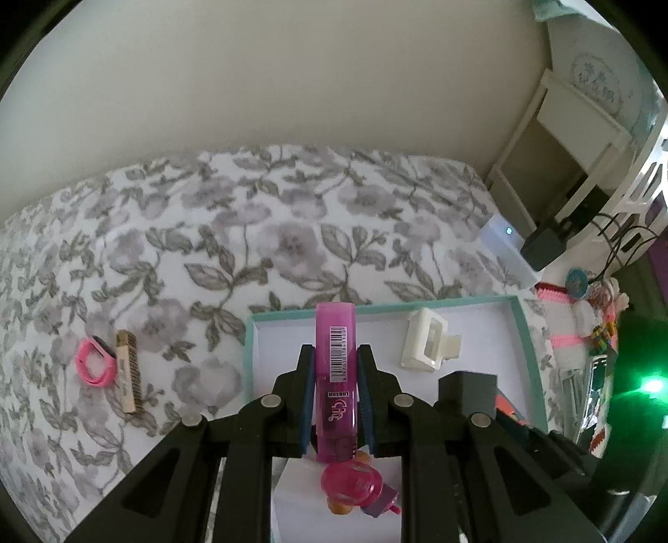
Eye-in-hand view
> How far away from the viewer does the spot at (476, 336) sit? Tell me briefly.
Close to 24.7 cm.
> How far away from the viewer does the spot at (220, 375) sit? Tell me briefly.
Close to 20.2 cm.
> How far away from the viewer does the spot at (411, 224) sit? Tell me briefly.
Close to 30.7 cm.
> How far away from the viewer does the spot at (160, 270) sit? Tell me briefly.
Close to 23.7 cm.
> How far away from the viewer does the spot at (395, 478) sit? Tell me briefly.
Close to 17.5 cm.
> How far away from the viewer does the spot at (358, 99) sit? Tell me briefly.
Close to 33.6 cm.
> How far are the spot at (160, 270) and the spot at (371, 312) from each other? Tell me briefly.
Somewhere around 22.8 cm.
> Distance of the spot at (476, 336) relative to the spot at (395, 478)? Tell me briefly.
That's roughly 17.0 cm.
